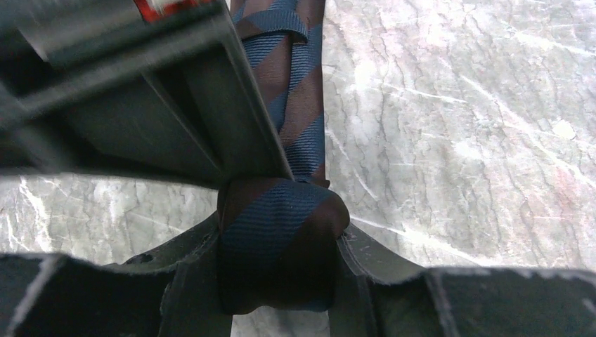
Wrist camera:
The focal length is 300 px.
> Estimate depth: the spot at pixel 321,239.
Estimated at 9.3 centimetres.
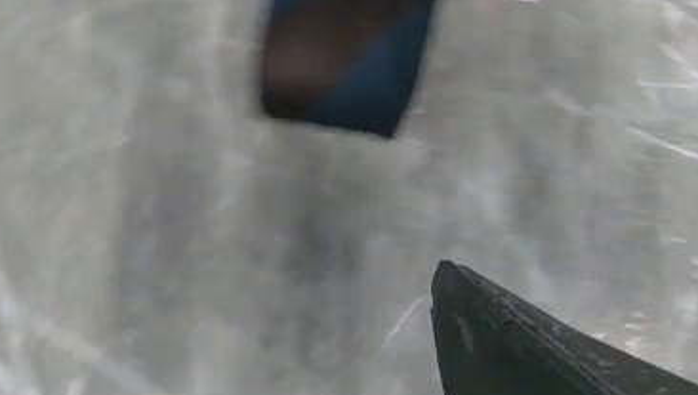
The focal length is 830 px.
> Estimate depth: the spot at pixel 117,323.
Estimated at 23.9 centimetres.
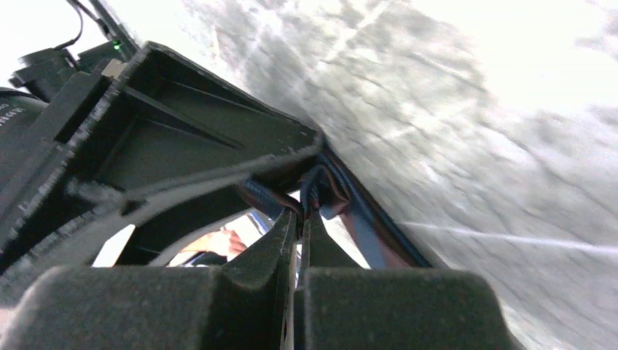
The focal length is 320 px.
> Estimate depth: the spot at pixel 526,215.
Estimated at 8.3 centimetres.
